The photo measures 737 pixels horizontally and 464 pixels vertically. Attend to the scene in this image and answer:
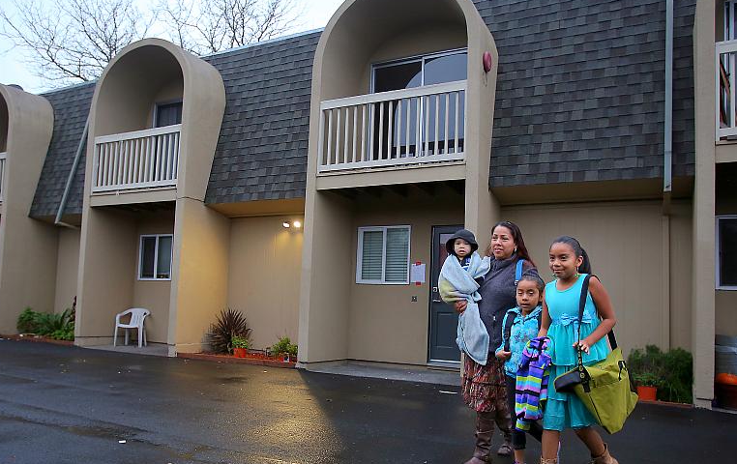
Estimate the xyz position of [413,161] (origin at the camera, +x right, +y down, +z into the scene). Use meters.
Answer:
(0.65, -1.02, 9.39)

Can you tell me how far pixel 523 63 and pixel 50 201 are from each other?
10.5m

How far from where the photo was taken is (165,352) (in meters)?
11.9

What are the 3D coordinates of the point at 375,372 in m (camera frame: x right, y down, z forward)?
(0.11, 2.14, 9.77)

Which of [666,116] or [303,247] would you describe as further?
[303,247]

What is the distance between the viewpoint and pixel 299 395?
7536 mm

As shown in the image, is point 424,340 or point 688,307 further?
point 424,340

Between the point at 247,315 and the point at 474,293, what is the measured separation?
8338 mm

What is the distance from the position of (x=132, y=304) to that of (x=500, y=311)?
11.0 m

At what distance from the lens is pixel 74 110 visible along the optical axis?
1495cm

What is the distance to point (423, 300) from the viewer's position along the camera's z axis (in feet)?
34.1

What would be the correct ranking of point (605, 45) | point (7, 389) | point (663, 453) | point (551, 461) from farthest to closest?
point (605, 45) > point (7, 389) > point (663, 453) > point (551, 461)

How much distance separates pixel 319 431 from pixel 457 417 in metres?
1.59

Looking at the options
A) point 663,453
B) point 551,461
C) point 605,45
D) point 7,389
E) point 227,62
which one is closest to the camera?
point 551,461

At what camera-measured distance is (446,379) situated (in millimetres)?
9166

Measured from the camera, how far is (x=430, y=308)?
10292 mm

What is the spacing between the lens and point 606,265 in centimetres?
919

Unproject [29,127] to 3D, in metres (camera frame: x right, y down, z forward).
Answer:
(-7.68, -2.37, 14.51)

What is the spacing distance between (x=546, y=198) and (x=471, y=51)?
241 centimetres

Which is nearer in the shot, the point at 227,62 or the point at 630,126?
the point at 630,126

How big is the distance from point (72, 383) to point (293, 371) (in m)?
3.10

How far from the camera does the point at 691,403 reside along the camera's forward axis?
7.48 m

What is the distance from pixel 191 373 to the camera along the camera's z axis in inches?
362
